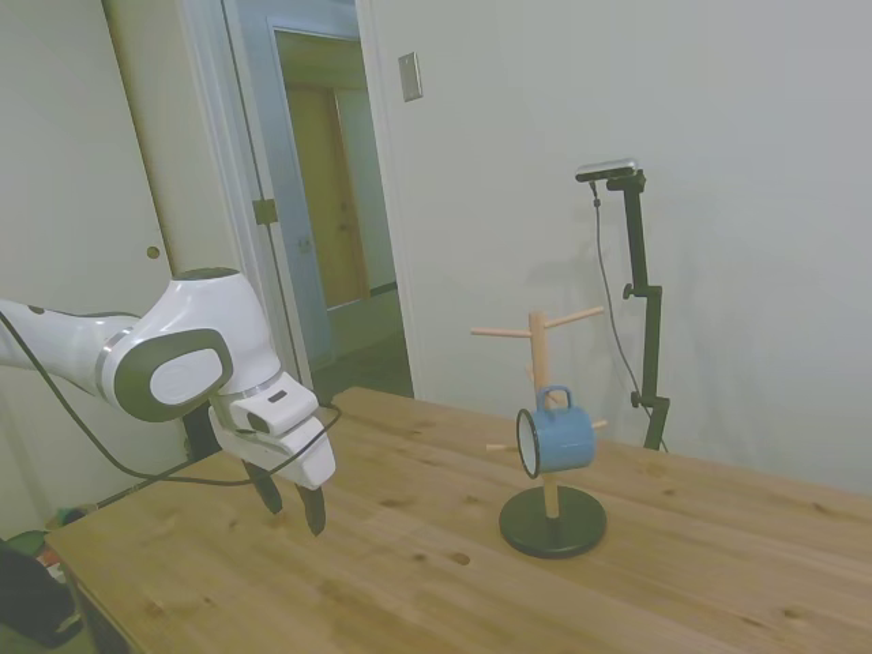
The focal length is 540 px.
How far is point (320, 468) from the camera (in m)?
0.603
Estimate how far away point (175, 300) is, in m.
0.541
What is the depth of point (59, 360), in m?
0.546
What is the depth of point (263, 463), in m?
0.657
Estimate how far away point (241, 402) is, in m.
0.591
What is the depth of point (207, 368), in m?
0.533
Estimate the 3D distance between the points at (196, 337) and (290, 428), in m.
0.139
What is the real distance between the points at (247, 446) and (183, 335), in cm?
19.9
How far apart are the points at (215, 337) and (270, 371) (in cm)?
8.4
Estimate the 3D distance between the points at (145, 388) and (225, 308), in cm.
11.1
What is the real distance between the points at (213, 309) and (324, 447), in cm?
19.4
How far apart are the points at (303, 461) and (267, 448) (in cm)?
7.1
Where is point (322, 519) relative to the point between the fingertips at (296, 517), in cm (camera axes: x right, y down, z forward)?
4.1, -0.7, -3.0
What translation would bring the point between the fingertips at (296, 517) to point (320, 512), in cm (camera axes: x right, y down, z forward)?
4.0, -1.8, -3.6
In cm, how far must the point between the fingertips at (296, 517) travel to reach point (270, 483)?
5.7
